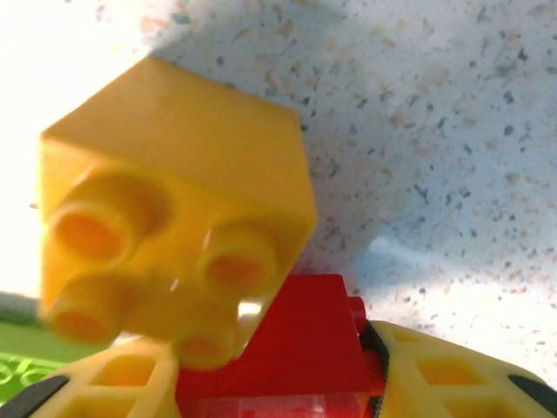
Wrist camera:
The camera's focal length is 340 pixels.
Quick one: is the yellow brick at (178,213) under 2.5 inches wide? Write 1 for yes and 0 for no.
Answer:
1
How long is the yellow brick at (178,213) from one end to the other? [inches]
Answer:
1.8
